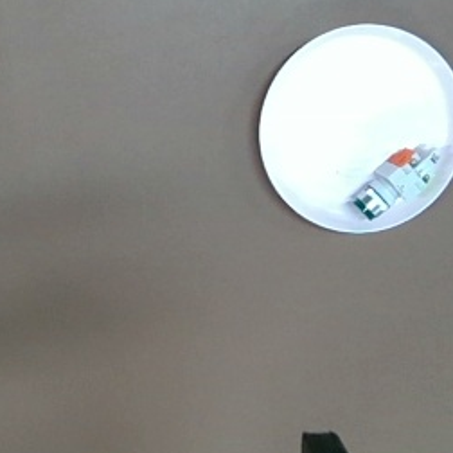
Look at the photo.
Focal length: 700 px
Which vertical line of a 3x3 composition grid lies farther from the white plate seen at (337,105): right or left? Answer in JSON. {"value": "left"}
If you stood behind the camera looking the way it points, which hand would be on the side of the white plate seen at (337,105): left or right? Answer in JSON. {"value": "right"}
